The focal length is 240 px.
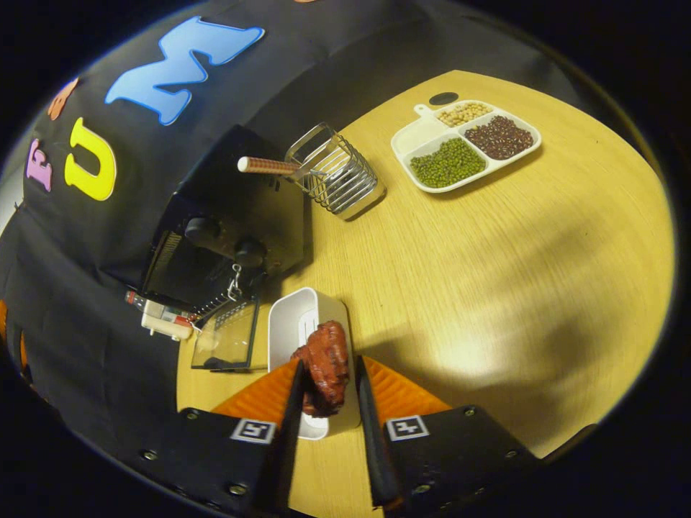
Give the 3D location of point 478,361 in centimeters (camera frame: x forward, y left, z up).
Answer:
(12.0, -9.0, -7.6)

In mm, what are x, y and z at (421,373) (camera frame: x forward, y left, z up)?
(142, -57, -93)

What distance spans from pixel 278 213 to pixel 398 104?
0.329m

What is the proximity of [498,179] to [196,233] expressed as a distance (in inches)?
11.81

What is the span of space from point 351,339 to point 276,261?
153 mm

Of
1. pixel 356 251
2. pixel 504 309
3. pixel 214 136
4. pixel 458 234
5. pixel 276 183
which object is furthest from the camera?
pixel 214 136

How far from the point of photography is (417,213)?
21.3cm

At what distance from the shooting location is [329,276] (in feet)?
0.845

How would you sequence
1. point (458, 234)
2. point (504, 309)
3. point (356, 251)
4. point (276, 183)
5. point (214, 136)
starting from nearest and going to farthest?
point (504, 309)
point (458, 234)
point (356, 251)
point (276, 183)
point (214, 136)

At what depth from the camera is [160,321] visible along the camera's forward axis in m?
0.465

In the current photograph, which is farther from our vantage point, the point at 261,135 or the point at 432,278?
the point at 261,135

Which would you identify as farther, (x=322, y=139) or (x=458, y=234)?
(x=322, y=139)

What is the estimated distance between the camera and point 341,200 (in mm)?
262

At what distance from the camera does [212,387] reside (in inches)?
13.56

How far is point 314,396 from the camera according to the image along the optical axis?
4.26 inches

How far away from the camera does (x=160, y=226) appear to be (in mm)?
195

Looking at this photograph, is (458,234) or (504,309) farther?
(458,234)

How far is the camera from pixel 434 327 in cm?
15.5

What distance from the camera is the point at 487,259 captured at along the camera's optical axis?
14.9cm

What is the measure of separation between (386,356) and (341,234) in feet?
0.552

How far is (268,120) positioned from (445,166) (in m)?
0.386

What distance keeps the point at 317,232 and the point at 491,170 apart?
0.769 feet

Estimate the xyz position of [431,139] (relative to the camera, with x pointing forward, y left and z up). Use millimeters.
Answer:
(220, -103, 157)
